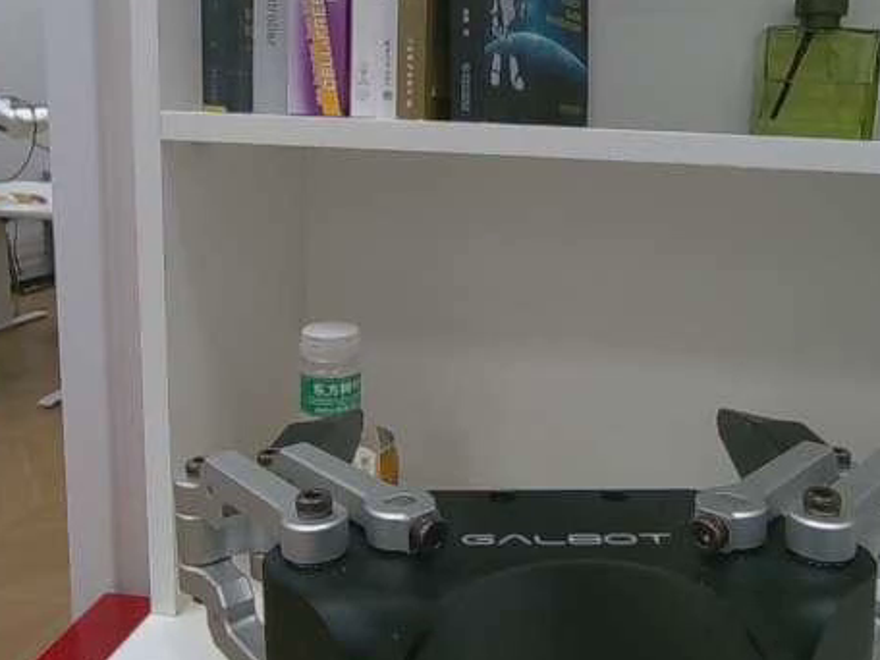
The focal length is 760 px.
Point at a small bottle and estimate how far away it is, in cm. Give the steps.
Pixel: (819, 76)
Opposite edges: (763, 59), (878, 72)
Apparent size = √((878 − 763)² + (72 − 59)²) = 116 px
Actual size ≈ 8.7 cm
Depth = focal length × actual size / apparent size = 760 × 8.7 / 116 = 57.0 cm
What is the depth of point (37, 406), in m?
2.72
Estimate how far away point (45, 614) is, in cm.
160.9
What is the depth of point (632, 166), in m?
0.61
